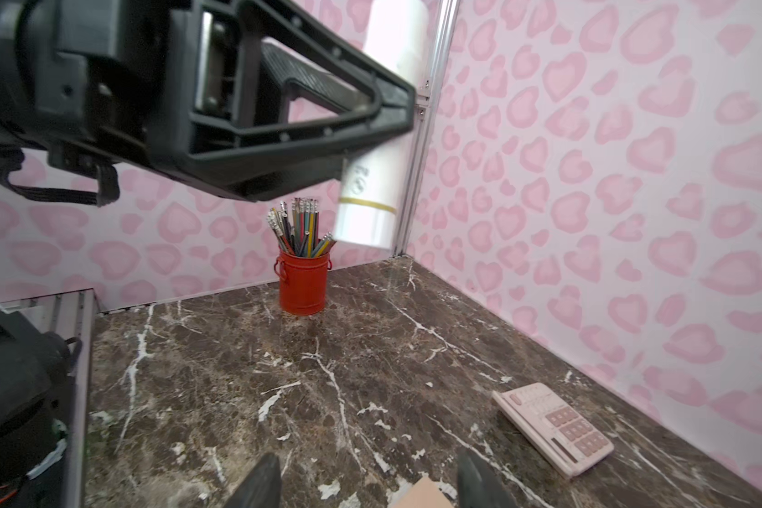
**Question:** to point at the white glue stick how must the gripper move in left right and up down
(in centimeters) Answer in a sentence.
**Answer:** Go 0.4 cm to the right and 6.2 cm up.

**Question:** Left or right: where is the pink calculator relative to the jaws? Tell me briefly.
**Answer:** My answer: right.

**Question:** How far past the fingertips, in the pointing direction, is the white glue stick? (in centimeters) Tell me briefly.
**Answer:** 5.6 cm in the pointing direction.

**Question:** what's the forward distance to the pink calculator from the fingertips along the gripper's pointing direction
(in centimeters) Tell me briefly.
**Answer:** 21.7 cm along the approach axis.

